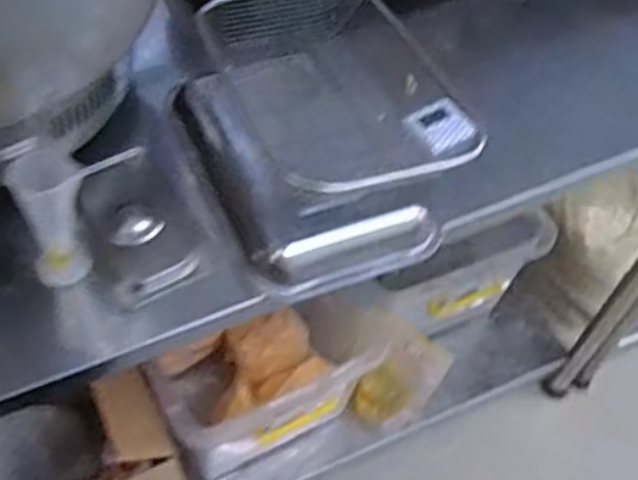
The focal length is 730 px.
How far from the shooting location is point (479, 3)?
988mm

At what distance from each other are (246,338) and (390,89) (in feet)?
1.897

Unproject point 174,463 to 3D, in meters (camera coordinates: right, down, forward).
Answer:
(-0.208, 0.308, 1.074)

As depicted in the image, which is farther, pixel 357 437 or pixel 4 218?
pixel 357 437

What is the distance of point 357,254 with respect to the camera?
72.3 centimetres

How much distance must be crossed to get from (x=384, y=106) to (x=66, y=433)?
63.8 centimetres

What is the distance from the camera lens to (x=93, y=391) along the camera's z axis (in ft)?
3.461

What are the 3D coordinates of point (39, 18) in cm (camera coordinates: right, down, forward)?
(-22.5, -17.8, 54.9)

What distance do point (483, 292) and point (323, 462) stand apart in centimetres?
40.6

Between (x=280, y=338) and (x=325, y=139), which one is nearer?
(x=325, y=139)

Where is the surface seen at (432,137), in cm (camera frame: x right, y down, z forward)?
(11.5, -11.1, 80.7)

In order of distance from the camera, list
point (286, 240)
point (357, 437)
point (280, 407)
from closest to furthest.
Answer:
1. point (286, 240)
2. point (280, 407)
3. point (357, 437)

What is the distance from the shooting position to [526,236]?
1340 mm

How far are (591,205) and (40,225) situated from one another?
1.180 metres

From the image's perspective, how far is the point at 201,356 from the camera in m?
1.333

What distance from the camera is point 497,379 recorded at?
154.8cm

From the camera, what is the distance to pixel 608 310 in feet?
4.520

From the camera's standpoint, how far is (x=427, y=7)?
37.99 inches

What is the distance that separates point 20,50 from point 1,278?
0.339m

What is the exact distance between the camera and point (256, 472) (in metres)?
1.335

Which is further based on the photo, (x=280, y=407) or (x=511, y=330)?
(x=511, y=330)

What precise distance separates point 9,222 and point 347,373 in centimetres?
56.8

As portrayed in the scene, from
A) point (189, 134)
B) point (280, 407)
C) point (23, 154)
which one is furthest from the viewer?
point (280, 407)
